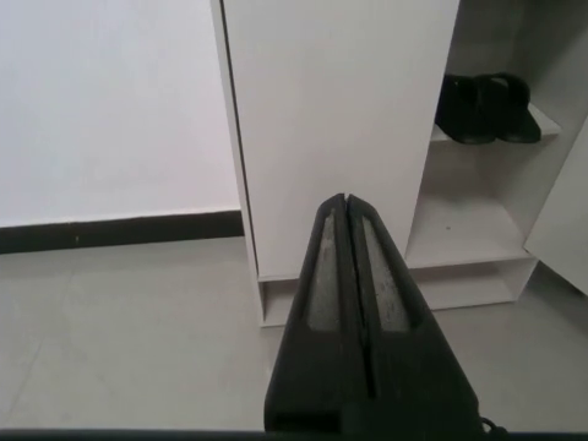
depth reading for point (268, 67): 42.5 cm.
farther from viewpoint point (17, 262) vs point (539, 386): Point (17, 262).
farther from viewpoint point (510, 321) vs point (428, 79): Point (510, 321).
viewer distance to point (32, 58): 65.0 cm.
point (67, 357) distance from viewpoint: 69.5 cm.
